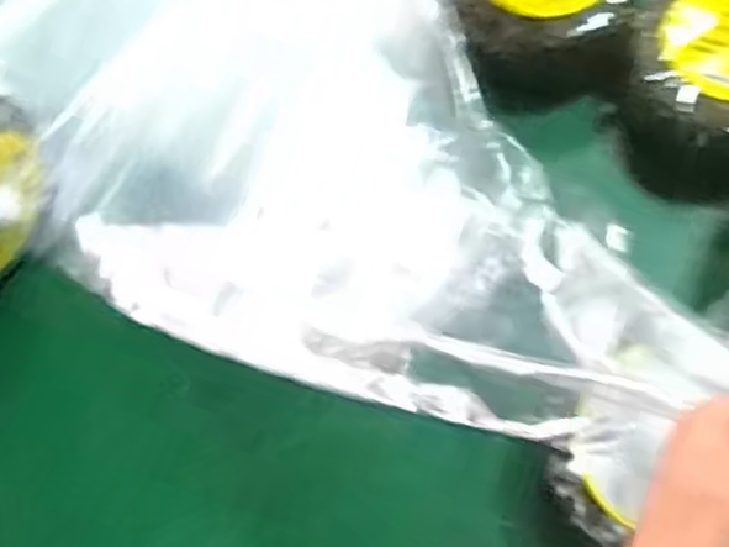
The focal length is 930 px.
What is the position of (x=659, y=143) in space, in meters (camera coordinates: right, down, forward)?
(0.288, -0.125, 0.865)

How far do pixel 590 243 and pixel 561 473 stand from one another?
0.608 feet

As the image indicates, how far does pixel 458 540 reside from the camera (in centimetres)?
78.7

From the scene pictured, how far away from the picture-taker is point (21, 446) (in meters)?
0.91

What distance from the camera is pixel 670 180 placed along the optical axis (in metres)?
0.87

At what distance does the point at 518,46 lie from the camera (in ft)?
2.96

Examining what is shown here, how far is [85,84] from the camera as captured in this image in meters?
1.07

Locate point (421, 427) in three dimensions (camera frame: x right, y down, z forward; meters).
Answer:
(0.054, 0.130, 0.820)

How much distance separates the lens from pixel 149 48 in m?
1.05

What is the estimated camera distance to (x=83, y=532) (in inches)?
35.04

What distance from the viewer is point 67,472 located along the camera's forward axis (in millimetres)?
905

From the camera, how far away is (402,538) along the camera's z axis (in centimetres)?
79.5

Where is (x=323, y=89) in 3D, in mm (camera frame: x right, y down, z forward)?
(-37, -192, 964)
